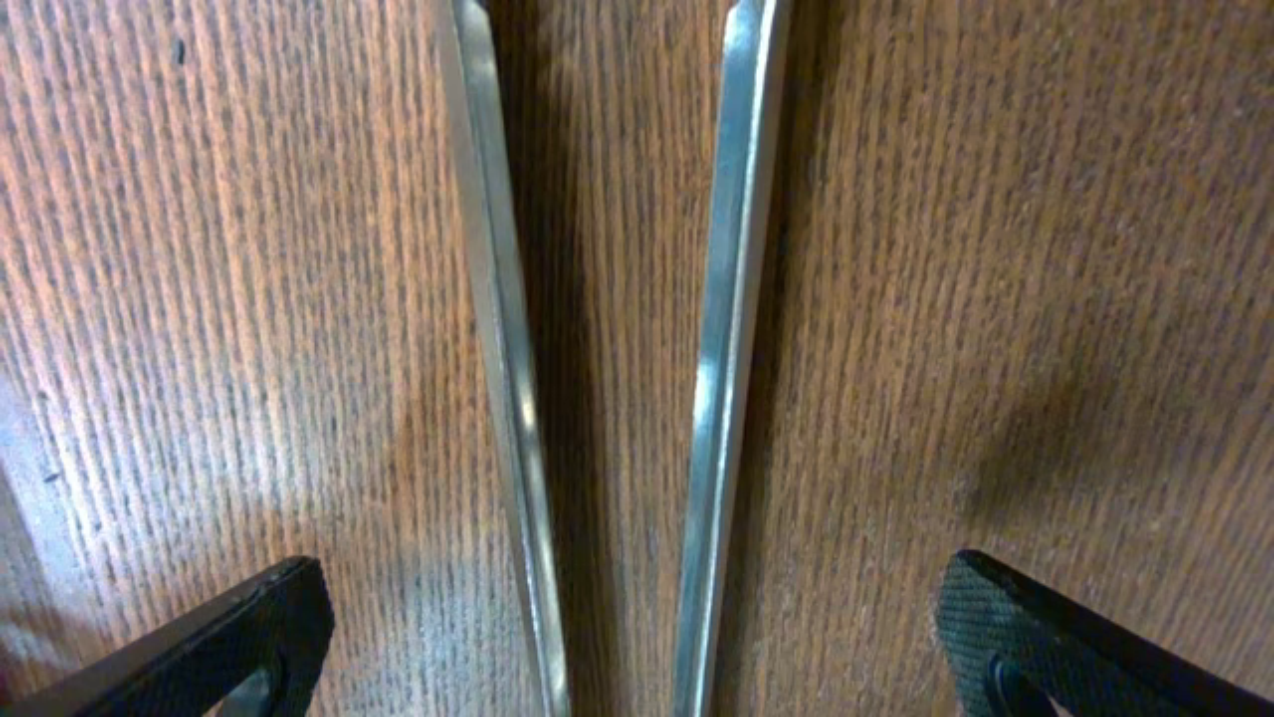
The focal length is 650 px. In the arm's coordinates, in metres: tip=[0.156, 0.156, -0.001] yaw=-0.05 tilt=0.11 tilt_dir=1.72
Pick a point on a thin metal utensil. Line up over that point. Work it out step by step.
Thin metal utensil: pixel (709, 530)
Going straight down, the gripper lands at: (635, 538)
Gap right in the picture ~ 0.012 m
Gap up in the picture ~ 0.004 m
Picture right, in the arm's axes = (cos(yaw), sin(yaw)) = (cos(-0.05), sin(-0.05)) = (0.999, -0.050)
Picture up, in the arm's axes = (-sin(yaw), cos(yaw)) = (0.050, 0.999)
Move = gap right * picture right + gap up * picture up = 0.012 * (0.999, -0.050) + 0.004 * (0.050, 0.999) = (0.012, 0.003) m
New position = tip + move = (0.156, 0.156) + (0.012, 0.003) = (0.168, 0.159) m
Length of the move = sqrt(0.012**2 + 0.003**2) = 0.012 m
Lined up already (within 0.02 m)? 0.012 < 0.02, so yes
